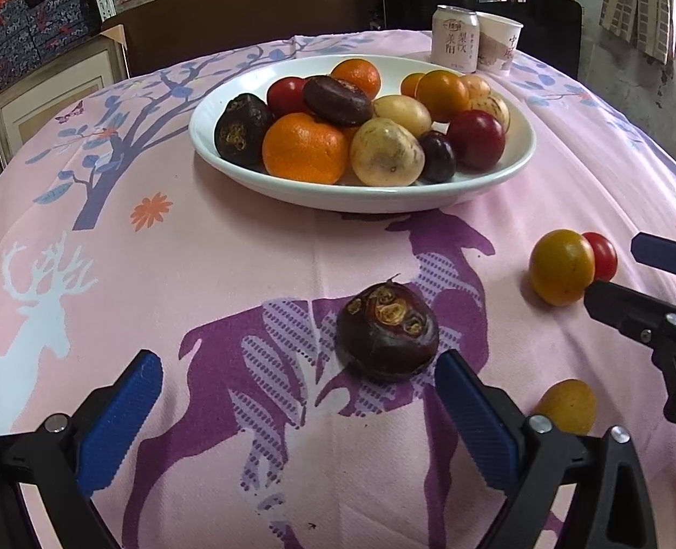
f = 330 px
<question>Is the distance from the camera to the point at 289,192 greater than the distance to the point at 245,144?</question>
<answer>no</answer>
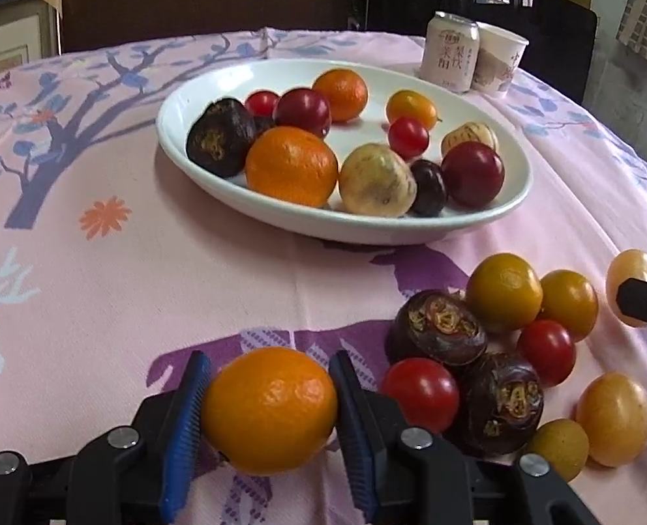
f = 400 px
<question>Is the distance from the camera to the point at 436,333 greater than the distance to the point at 156,200?</question>
<answer>no</answer>
